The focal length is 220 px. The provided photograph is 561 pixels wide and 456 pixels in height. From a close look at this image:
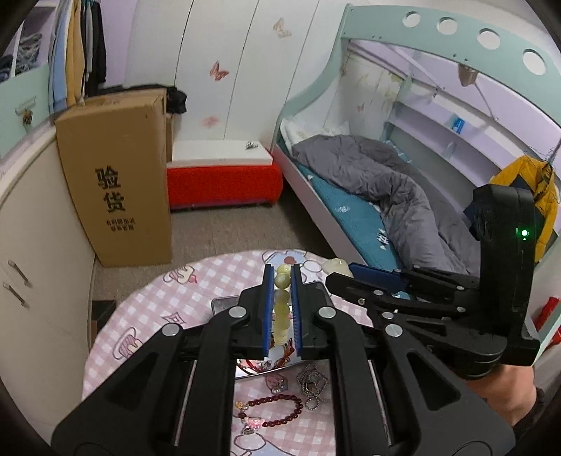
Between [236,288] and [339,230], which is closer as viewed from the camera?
[236,288]

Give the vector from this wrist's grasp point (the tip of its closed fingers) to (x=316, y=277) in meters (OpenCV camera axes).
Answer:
(0.057, 0.068, 0.219)

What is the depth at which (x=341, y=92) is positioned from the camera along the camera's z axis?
148.1 cm

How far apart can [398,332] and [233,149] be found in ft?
4.63

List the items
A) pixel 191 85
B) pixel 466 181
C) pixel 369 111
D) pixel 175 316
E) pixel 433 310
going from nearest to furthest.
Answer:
1. pixel 433 310
2. pixel 175 316
3. pixel 191 85
4. pixel 466 181
5. pixel 369 111

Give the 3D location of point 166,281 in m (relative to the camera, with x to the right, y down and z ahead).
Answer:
(-0.172, 0.096, 0.279)

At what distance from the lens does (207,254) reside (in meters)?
1.17

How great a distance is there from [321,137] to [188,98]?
950mm

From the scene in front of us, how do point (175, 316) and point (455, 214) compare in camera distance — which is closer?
point (175, 316)

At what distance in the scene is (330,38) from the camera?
113.0 cm

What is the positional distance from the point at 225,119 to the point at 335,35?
1.03 meters

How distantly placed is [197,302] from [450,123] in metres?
1.95

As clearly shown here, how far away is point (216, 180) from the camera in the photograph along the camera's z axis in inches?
48.90

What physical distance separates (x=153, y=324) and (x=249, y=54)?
1453 millimetres

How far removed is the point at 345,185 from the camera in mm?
1175

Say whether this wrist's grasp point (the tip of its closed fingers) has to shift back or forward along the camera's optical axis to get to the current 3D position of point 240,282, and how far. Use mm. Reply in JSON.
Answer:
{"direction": "forward", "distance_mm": 185}

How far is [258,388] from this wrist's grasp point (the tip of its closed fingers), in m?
0.19

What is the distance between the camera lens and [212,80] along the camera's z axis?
1.12 m

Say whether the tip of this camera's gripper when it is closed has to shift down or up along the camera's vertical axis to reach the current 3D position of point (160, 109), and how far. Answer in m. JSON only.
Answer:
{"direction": "up", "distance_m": 0.447}

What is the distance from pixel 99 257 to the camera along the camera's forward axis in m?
0.81

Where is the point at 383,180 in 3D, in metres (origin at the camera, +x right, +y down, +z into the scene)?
(0.544, -0.194, 1.067)

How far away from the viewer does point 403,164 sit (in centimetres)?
136.9

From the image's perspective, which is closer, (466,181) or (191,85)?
(191,85)

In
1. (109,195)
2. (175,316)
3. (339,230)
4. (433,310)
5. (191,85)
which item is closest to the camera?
(433,310)

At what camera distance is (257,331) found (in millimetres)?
70

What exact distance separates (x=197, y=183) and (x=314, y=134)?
88.8 centimetres

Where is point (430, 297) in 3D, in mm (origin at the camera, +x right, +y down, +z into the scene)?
(125, 68, 143)
